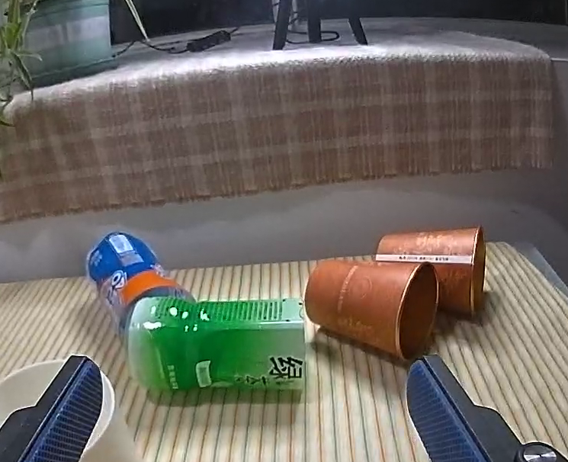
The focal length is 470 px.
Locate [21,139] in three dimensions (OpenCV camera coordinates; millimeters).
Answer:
(-276, -98, 434)

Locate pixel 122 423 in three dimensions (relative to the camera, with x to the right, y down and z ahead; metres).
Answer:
(-0.075, 0.090, 0.197)

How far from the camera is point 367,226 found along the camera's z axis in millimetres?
501

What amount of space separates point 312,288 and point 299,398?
84 millimetres

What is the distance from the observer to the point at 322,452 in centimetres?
26.1

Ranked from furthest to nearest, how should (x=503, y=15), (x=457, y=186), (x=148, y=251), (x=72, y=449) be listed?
1. (x=503, y=15)
2. (x=457, y=186)
3. (x=148, y=251)
4. (x=72, y=449)

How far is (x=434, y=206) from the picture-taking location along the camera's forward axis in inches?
19.56

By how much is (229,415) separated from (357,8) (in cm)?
110.7

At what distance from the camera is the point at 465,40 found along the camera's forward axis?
51.8cm

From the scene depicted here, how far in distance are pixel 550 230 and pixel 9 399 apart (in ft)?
1.911

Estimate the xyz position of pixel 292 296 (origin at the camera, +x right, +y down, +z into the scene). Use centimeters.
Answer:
(0.8, 5.8, 41.6)

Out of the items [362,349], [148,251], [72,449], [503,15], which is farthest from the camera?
[503,15]

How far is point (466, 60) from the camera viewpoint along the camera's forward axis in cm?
42.5

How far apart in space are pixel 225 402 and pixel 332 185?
258 mm

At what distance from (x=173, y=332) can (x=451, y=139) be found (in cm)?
34.0

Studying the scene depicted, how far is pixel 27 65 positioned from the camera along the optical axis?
505mm

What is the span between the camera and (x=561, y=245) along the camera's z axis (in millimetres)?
533

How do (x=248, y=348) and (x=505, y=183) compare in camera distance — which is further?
(x=505, y=183)

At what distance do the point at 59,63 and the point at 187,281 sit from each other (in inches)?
12.85

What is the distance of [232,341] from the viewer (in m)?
0.287

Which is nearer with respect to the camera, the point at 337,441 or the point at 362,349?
the point at 337,441

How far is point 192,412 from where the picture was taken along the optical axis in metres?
0.297

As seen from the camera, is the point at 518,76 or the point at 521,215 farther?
the point at 521,215
